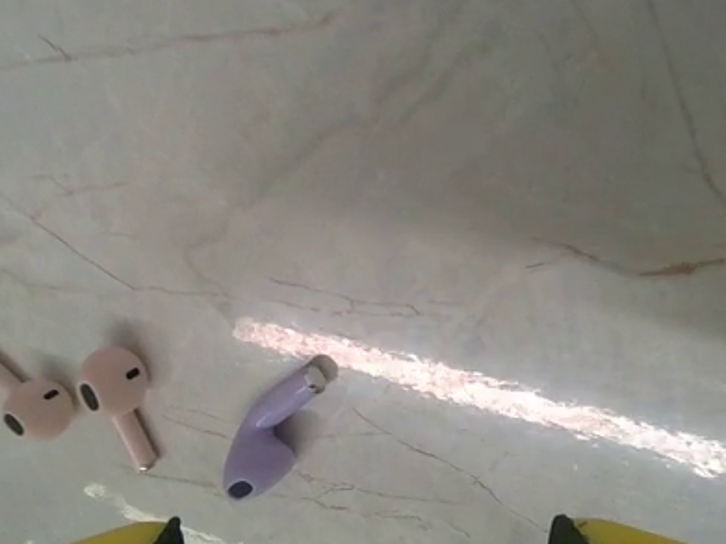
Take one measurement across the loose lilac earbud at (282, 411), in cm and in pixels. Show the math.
Real span ≈ 3.1 cm
Endpoints: (241, 498), (307, 361)
Span in pixels = √((307 - 241)² + (498 - 361)²) = 152 px
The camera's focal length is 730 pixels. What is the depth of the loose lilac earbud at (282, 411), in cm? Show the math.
Distance = focal length · real span / span in pixels = 730 · 3.1 / 152 = 14.9 cm
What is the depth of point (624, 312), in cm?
12.3
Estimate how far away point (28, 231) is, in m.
0.17
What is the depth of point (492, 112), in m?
0.12
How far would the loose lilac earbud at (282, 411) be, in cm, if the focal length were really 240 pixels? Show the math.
Distance = focal length · real span / span in pixels = 240 · 3.1 / 152 = 4.9 cm
